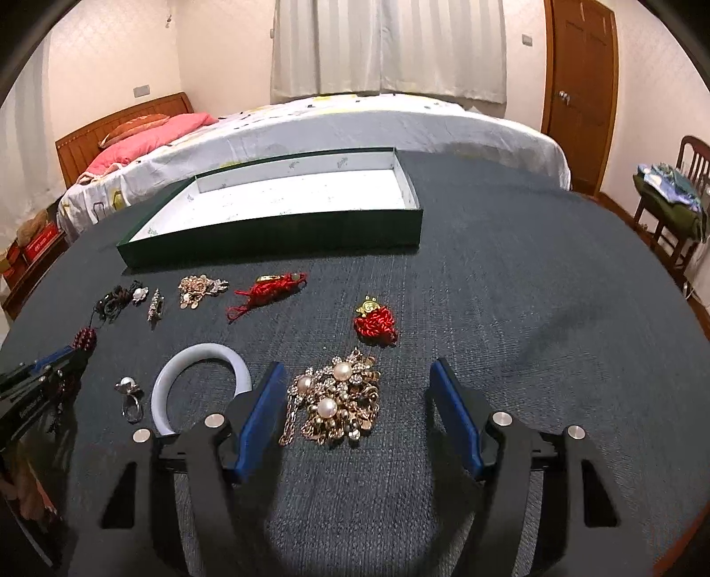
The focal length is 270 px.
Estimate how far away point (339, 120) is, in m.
0.506
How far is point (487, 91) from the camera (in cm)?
131.1
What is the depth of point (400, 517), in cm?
8.6
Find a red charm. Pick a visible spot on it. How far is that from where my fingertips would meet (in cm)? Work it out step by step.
Where the fingertips would meet: at (361, 372), depth ≈ 12.9 cm
Red charm: at (274, 287), depth ≈ 18.1 cm
Ahead = object depth - fingertip depth = 18.1 - 12.9 = 5.2 cm
Right of the fingertips ≈ -5.9 cm
Down from the fingertips ≈ -4.4 cm
Distance = √(ahead² + right² + down²) = √(5.2² + (-5.9)² + (-4.4)²) = 9.0 cm
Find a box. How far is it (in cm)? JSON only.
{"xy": [306, 203], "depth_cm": 29.3}
